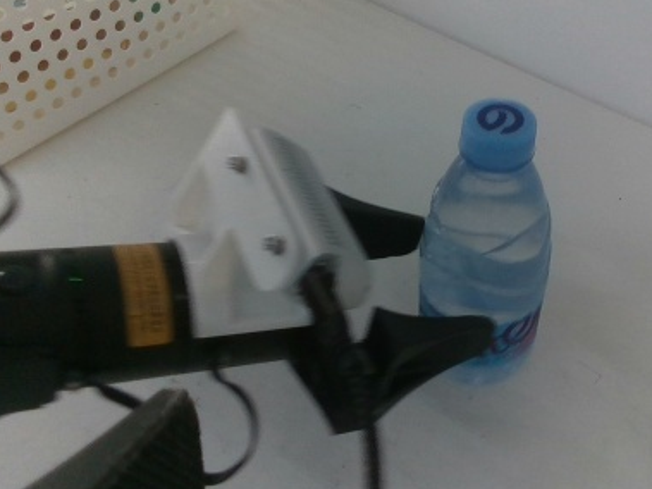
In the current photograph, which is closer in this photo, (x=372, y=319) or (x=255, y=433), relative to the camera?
(x=372, y=319)

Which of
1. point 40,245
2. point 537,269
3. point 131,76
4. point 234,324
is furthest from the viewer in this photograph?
point 131,76

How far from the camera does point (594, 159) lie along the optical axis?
1.798 ft

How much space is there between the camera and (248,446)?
1.359 ft

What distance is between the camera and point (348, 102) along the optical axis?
598 millimetres

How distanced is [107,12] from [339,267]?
361 millimetres

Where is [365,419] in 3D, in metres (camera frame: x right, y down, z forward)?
(0.016, 0.070, 0.312)

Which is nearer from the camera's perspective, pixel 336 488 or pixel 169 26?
pixel 336 488

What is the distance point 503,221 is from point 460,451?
142 millimetres

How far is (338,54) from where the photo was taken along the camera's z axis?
639mm

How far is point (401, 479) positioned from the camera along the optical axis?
39.9 centimetres

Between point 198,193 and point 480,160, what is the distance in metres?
0.116

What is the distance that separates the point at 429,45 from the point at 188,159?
22.5 centimetres

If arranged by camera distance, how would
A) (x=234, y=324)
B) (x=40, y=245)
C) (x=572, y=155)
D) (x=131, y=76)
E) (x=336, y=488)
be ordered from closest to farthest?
(x=234, y=324), (x=336, y=488), (x=40, y=245), (x=572, y=155), (x=131, y=76)

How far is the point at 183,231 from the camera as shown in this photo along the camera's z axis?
0.331 metres

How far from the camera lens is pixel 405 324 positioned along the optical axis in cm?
32.9

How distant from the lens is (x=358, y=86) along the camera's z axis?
610 mm

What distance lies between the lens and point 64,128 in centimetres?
58.3

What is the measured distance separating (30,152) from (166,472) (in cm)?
51.2

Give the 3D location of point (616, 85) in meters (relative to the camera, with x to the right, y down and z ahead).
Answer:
(0.214, -0.117, 0.558)

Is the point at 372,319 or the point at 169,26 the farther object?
the point at 169,26

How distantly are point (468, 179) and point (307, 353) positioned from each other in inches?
3.97

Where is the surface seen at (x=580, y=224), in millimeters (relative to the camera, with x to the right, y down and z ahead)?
(170, -13, 508)
